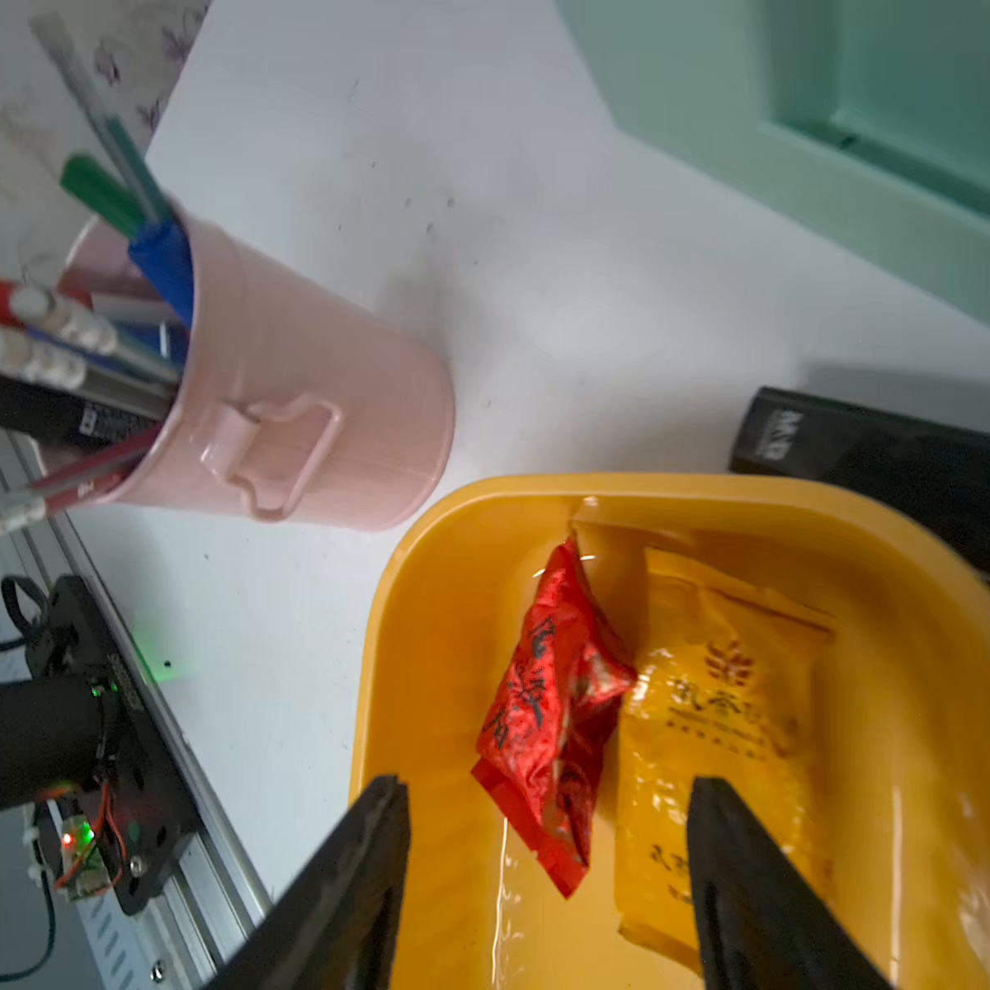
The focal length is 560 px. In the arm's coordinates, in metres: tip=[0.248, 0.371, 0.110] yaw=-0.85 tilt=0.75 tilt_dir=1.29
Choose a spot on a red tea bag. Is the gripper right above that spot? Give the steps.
Red tea bag: pixel (554, 695)
Spot straight below the gripper: (644, 722)
Offset right in the image ~ -0.023 m
Offset up in the image ~ 0.006 m
Image right, in the arm's axes = (cos(yaw), sin(yaw)) = (cos(-0.85), sin(-0.85)) = (0.660, -0.751)
Image up, in the arm's axes = (-sin(yaw), cos(yaw)) = (0.751, 0.660)
Move = offset right * image right + offset up * image up = -0.023 * (0.660, -0.751) + 0.006 * (0.751, 0.660) = (-0.011, 0.021) m
Target = tip + move = (0.248, 0.371) + (-0.011, 0.021) = (0.237, 0.392) m
Length of the move = sqrt((-0.011)**2 + 0.021**2) = 0.024 m
Lined up (within 0.02 m)? 0.024 >= 0.02, so no
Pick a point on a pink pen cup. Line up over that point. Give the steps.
Pink pen cup: pixel (298, 412)
Spot straight below the gripper: (644, 722)
Offset right in the image ~ -0.094 m
Offset up in the image ~ 0.084 m
Image right, in the arm's axes = (cos(yaw), sin(yaw)) = (cos(-0.85), sin(-0.85)) = (0.660, -0.751)
Image up, in the arm's axes = (-sin(yaw), cos(yaw)) = (0.751, 0.660)
Move = offset right * image right + offset up * image up = -0.094 * (0.660, -0.751) + 0.084 * (0.751, 0.660) = (0.001, 0.126) m
Target = tip + move = (0.248, 0.371) + (0.001, 0.126) = (0.249, 0.497) m
Length of the move = sqrt(0.001**2 + 0.126**2) = 0.126 m
Lined up before moving (within 0.02 m)? 0.126 >= 0.02, so no
